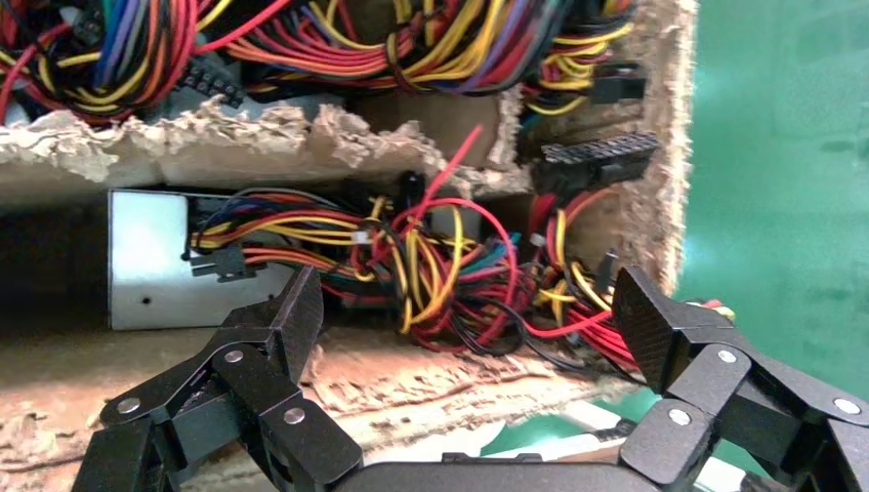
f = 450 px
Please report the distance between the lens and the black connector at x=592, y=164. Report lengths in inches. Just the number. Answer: 6.6
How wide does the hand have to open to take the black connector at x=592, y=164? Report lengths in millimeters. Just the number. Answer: 19
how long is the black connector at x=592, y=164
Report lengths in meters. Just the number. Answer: 0.047
